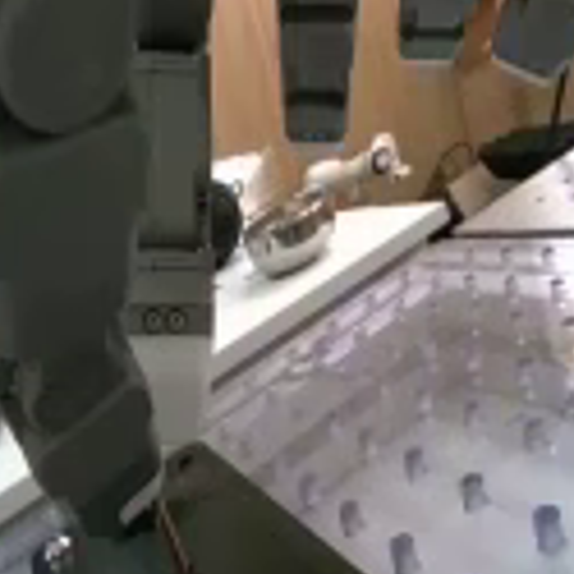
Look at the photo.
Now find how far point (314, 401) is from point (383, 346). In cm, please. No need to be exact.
Approx. 4cm
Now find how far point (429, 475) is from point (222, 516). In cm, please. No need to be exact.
Approx. 6cm
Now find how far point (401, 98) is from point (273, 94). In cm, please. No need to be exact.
Approx. 75cm
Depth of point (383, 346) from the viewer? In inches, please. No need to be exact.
Approx. 11in
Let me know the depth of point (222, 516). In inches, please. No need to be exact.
Approx. 7in
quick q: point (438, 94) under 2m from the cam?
No
